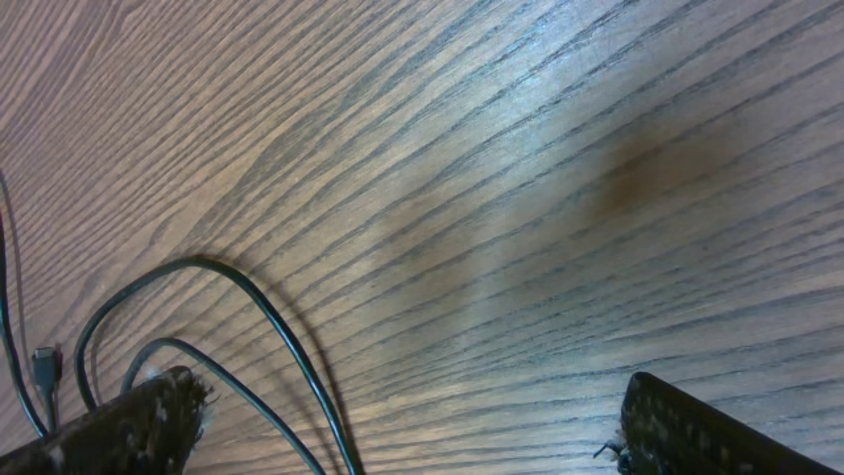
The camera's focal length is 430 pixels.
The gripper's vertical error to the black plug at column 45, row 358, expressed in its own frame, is 12 cm down.
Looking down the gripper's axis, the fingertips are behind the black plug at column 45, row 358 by 14 cm.
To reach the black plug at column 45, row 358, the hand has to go left.
